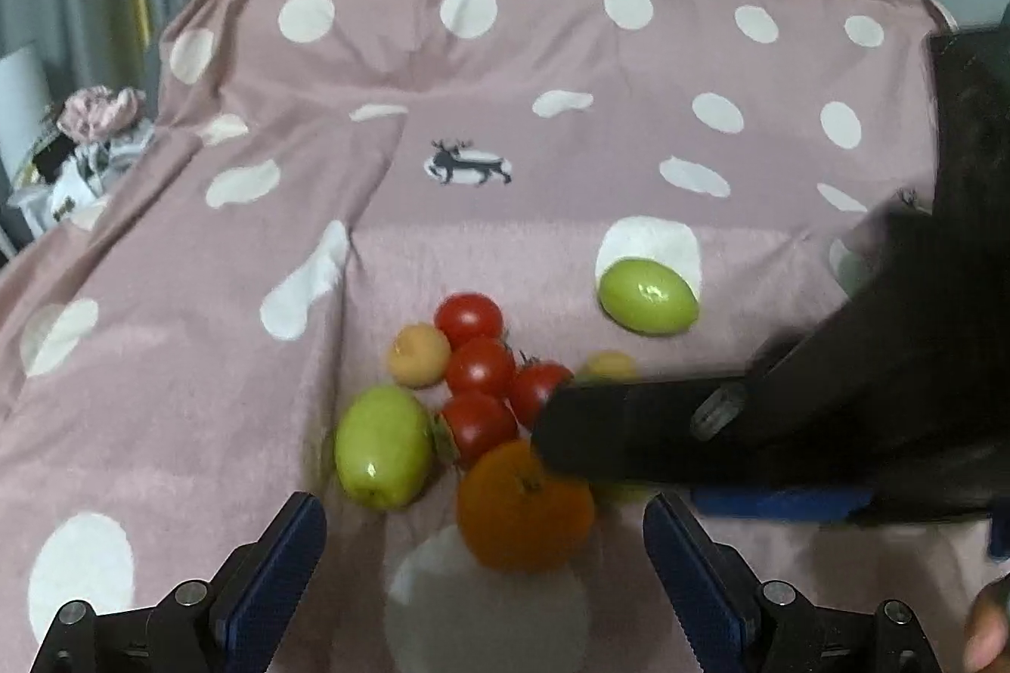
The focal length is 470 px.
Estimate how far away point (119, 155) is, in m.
0.402
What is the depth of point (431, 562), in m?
0.146
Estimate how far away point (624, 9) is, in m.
0.425
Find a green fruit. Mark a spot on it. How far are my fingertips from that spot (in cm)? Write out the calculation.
Where the fingertips would meet: at (485, 491), depth: about 13.1 cm
Green fruit: at (383, 435), depth: about 14.8 cm
Ahead = object depth - fingertip depth = 14.8 - 13.1 = 1.7 cm
Right of the fingertips: about -3.3 cm
Down from the fingertips: about -1.4 cm
Total distance = sqrt(ahead^2 + right^2 + down^2) = sqrt(1.7^2 + (-3.3)^2 + (-1.4)^2) = 4.0 cm
